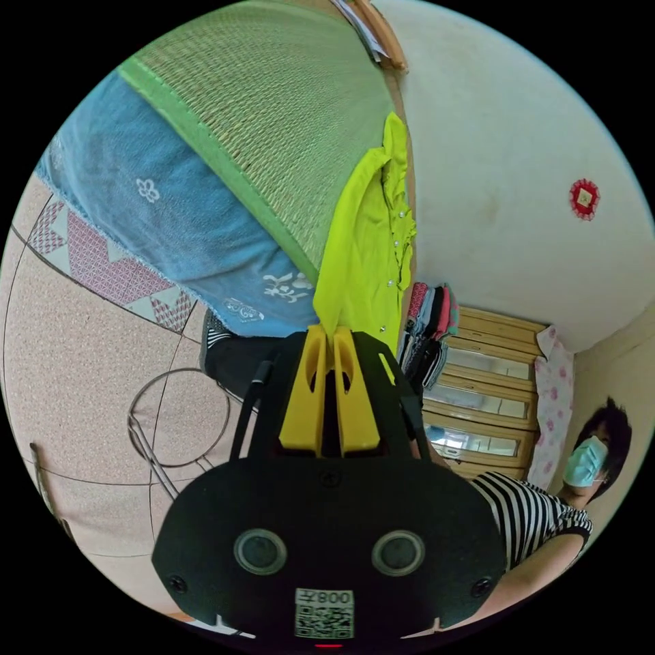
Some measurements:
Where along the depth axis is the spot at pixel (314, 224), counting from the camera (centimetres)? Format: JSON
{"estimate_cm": 13.2}
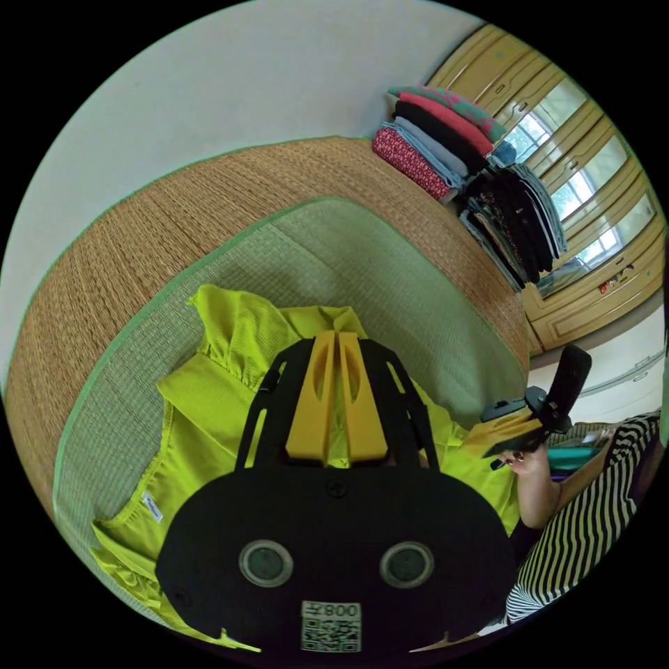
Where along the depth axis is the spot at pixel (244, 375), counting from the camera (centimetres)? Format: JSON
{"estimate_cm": 14.8}
